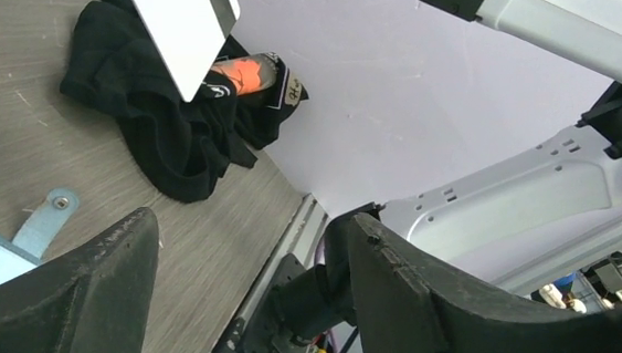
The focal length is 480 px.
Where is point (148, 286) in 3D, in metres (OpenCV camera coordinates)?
(-0.047, 0.032, 0.134)

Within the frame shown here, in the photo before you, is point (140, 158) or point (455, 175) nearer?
point (140, 158)

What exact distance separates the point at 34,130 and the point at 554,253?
2.339 feet

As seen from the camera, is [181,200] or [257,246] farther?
[257,246]

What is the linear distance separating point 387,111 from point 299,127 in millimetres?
139

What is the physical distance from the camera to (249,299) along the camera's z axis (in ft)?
1.619

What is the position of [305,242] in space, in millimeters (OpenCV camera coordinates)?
(-10, 93, 679)

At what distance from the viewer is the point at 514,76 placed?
0.697 m

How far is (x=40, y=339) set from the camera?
67 mm

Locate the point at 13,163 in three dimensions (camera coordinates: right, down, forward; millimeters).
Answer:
(-221, -10, 332)

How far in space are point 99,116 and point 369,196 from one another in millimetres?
465

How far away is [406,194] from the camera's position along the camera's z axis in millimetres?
781

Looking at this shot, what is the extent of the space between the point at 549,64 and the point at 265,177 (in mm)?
421

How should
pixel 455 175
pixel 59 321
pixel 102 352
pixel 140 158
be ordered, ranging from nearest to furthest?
pixel 59 321 < pixel 102 352 < pixel 140 158 < pixel 455 175

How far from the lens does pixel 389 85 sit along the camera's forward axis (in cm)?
73.0

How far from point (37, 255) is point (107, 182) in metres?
0.117

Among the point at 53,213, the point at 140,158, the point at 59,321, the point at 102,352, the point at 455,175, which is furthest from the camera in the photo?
the point at 455,175

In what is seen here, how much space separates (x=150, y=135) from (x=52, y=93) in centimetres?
9.6

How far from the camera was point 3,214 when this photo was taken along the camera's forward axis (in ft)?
0.991

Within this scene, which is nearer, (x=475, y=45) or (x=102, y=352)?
(x=102, y=352)

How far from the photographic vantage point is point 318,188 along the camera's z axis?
802 millimetres

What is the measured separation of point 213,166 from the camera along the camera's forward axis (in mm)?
511

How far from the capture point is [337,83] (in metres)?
0.743
